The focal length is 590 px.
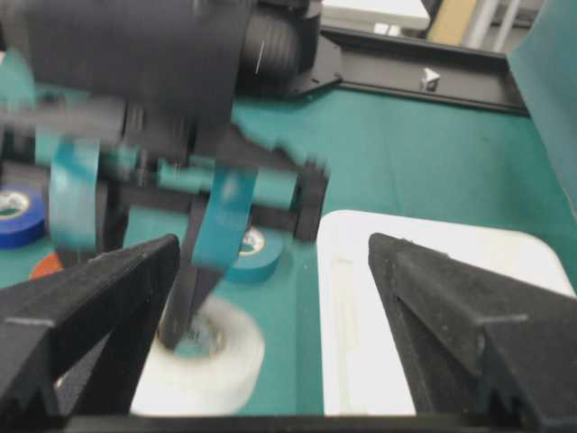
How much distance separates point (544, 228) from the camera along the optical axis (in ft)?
2.03

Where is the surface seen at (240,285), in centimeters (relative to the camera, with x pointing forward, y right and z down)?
(49.0, -3.7, 5.1)

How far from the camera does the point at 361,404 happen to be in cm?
42.2

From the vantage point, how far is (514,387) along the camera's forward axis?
3.05 inches

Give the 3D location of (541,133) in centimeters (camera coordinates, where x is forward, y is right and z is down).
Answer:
(71.9, 31.6, -11.2)

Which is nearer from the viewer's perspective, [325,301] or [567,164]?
[325,301]

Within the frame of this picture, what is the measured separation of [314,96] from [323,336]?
411 mm

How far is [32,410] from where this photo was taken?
0.275 ft

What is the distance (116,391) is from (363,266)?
0.42 m

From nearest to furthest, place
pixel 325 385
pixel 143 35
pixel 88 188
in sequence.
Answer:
pixel 143 35 < pixel 88 188 < pixel 325 385

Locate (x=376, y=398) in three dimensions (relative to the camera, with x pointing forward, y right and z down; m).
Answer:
(0.428, 0.067, 0.127)

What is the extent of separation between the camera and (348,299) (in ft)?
1.62

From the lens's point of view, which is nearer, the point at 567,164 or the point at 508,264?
the point at 508,264

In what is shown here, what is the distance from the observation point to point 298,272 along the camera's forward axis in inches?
20.14

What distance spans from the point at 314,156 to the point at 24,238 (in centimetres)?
30.9

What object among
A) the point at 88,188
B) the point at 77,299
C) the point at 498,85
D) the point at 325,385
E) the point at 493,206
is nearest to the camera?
the point at 77,299

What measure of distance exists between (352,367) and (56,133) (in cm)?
30.9

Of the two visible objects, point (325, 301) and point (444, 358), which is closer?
point (444, 358)

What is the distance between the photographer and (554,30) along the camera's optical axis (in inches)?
29.17

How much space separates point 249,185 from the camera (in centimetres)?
22.5

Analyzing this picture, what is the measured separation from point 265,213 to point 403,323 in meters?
0.12

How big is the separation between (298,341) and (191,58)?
0.31 metres

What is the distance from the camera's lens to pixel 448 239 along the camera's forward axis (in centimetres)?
52.9
